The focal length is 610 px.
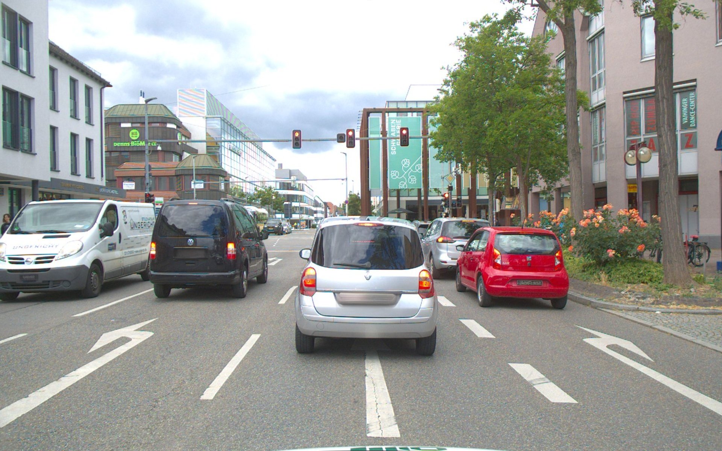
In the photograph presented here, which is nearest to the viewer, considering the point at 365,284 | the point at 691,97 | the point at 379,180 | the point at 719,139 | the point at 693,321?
the point at 365,284

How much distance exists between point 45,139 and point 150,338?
23369 millimetres

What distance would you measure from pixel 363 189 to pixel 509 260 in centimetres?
5975

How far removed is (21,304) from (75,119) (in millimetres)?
28205

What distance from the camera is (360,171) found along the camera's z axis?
3097 inches

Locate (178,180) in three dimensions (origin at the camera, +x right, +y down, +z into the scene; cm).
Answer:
(-2261, -467, 7276)

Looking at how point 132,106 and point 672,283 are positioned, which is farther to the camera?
point 132,106

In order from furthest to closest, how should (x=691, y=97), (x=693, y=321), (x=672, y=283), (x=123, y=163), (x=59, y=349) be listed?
(x=123, y=163)
(x=691, y=97)
(x=672, y=283)
(x=693, y=321)
(x=59, y=349)

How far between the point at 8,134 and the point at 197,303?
1849 centimetres

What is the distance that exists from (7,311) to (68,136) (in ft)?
91.1

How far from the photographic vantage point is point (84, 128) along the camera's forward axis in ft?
123

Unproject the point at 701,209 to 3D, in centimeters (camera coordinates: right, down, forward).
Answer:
(1482, -51, 2688)

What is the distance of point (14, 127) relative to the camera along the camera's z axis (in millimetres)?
25298

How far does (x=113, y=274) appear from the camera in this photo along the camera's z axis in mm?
13106

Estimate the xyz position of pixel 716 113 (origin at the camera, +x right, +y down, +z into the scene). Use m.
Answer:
(15.23, -4.49, 26.42)

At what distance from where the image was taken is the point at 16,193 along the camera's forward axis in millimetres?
30257

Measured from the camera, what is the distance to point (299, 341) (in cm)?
780

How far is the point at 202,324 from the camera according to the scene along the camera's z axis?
29.1ft

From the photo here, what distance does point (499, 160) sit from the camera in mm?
27713

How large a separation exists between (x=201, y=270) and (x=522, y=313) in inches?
224

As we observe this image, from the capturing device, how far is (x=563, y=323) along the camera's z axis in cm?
971

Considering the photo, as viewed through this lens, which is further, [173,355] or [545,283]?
[545,283]

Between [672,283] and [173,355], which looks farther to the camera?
[672,283]
